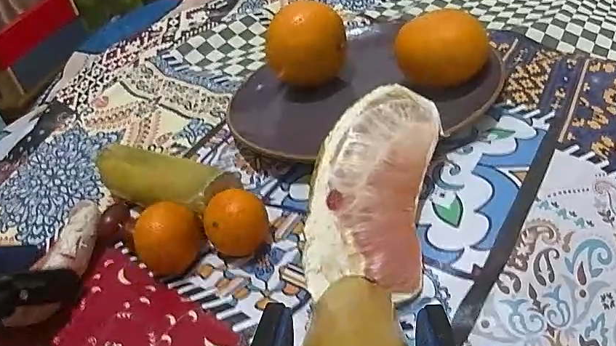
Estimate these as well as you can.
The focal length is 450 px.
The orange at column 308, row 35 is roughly 57 mm across.
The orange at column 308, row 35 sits 295 mm from the camera.
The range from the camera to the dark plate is 304 mm.
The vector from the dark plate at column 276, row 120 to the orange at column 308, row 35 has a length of 64 mm.
